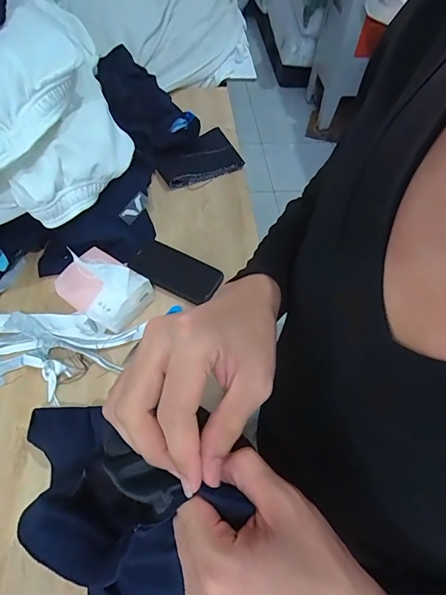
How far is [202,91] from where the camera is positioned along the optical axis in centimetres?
102.7

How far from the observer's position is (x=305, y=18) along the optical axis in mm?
2167

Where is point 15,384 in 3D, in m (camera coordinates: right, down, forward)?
(-0.292, 0.122, 0.568)

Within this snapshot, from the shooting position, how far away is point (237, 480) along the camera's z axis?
254 millimetres

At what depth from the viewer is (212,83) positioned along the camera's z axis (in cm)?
104.6

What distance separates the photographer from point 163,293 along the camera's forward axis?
65.2 centimetres

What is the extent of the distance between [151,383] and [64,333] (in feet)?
1.340

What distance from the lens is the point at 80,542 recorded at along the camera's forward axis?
1.192ft

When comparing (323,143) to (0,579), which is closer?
(0,579)

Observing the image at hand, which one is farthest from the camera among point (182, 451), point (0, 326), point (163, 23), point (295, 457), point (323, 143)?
point (323, 143)

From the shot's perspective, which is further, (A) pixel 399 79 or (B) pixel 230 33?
(B) pixel 230 33

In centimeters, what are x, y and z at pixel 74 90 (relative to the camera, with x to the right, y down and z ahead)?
(-22.0, -30.5, 59.7)

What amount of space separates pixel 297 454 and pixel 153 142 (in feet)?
2.264

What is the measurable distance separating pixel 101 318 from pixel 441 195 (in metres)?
0.490

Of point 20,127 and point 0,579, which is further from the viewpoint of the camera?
point 20,127

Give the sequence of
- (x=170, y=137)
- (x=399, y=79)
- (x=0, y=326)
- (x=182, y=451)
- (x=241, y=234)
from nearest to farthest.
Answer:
1. (x=182, y=451)
2. (x=399, y=79)
3. (x=0, y=326)
4. (x=241, y=234)
5. (x=170, y=137)

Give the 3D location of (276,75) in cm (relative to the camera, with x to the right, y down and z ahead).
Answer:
(33.8, -141.5, 257.2)

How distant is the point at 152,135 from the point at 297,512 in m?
0.759

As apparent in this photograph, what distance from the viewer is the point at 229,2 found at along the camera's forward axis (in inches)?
45.20

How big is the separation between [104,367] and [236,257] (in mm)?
288

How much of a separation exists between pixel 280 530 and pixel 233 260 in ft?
1.691

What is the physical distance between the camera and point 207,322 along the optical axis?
248 millimetres

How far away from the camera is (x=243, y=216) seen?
770mm
